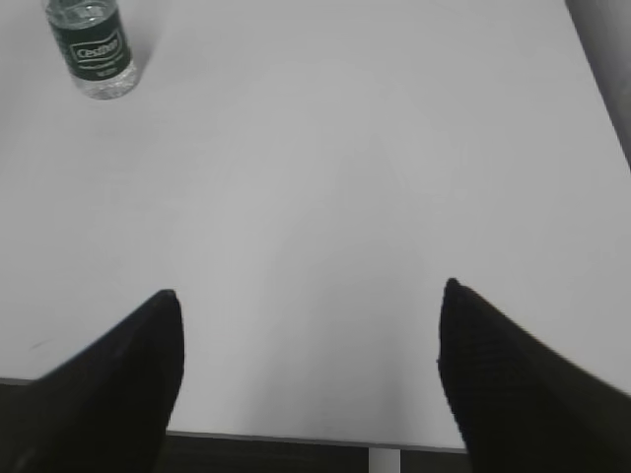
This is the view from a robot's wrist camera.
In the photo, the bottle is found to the left of the gripper.
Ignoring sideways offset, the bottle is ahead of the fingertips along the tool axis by 32.8 cm.
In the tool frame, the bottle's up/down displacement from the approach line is 5.1 cm up.
